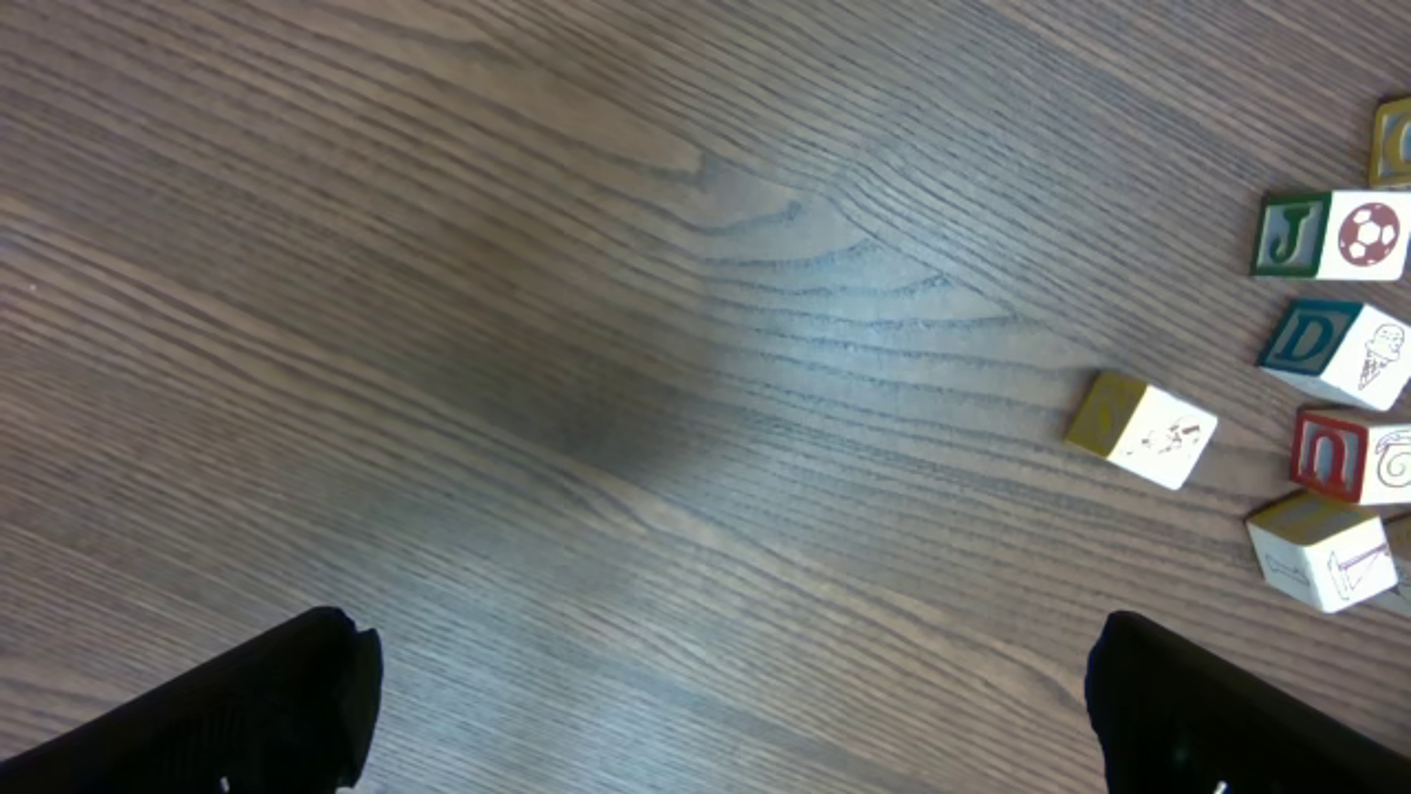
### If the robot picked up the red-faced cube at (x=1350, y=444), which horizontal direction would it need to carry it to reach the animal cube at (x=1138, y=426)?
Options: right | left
left

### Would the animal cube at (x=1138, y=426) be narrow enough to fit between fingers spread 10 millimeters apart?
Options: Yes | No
No

